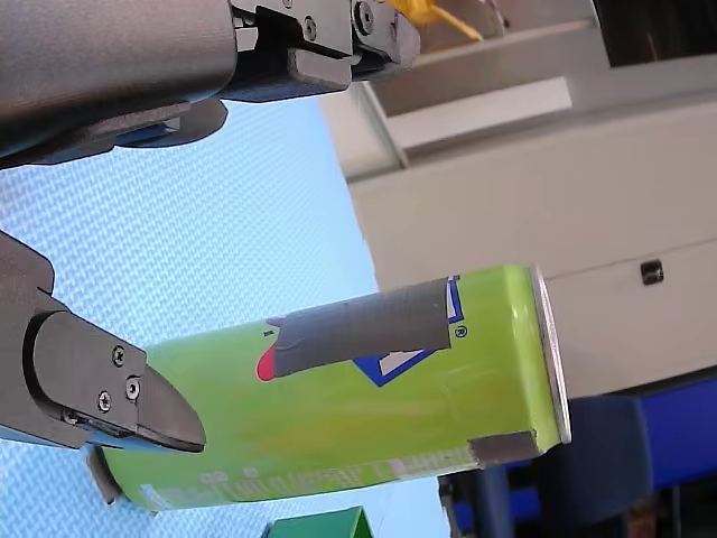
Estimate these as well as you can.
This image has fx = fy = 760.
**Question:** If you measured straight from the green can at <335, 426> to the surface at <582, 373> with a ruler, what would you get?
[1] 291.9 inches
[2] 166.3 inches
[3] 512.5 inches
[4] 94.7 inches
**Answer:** [4]

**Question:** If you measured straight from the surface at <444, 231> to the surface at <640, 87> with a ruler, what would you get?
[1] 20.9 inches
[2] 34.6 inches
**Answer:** [2]

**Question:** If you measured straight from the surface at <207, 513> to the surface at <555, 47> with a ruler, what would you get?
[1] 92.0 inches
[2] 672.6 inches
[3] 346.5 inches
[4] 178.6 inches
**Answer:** [1]

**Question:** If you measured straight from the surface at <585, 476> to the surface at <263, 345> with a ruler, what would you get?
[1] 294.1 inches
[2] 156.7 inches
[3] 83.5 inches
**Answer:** [3]

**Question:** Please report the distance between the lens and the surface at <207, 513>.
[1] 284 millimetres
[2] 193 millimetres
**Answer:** [1]

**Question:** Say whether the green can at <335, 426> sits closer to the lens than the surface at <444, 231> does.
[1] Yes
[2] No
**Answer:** [1]

